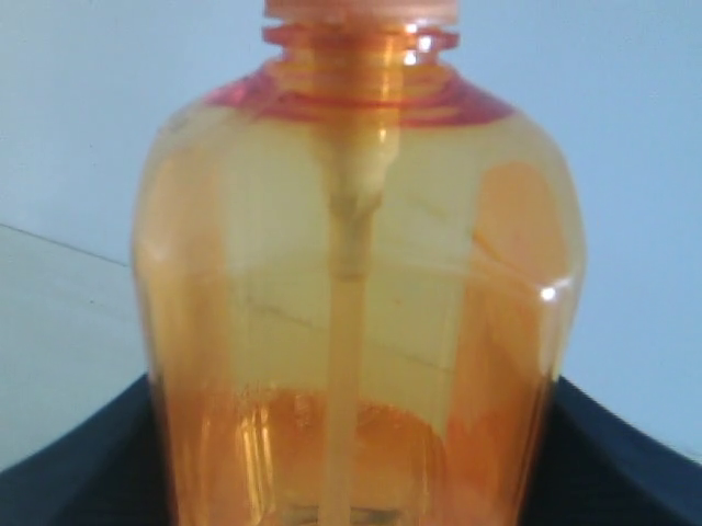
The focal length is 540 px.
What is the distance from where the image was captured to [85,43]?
0.398 metres

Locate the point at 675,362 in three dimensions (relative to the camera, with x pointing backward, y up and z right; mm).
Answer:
(-441, -98, 263)

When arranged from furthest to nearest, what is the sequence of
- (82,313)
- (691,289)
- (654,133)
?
(82,313), (691,289), (654,133)

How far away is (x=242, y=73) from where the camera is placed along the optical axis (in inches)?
15.10

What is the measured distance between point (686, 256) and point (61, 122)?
1.598 feet

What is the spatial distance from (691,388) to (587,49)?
0.303m

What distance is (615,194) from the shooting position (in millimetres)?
374

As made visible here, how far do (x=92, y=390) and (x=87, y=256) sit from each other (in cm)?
16.4

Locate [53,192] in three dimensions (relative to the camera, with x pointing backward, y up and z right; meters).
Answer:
(-0.485, 0.043, -0.263)

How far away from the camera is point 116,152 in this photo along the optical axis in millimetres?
445

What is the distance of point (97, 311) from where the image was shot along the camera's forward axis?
1.560ft

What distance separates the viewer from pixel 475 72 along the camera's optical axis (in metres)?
0.348

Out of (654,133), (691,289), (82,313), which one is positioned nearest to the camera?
(654,133)

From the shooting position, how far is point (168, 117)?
1.366 feet

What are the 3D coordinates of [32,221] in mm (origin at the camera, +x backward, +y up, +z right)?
(-512, 17, -297)

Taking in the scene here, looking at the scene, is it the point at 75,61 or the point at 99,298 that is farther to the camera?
the point at 99,298

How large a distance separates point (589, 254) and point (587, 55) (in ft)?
0.485

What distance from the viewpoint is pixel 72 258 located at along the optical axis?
1.710 feet

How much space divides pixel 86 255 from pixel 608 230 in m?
0.462

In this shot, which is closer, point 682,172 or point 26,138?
point 682,172

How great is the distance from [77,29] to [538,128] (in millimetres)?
332

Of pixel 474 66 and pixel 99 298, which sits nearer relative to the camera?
pixel 474 66

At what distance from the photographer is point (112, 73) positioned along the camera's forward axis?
40.7cm
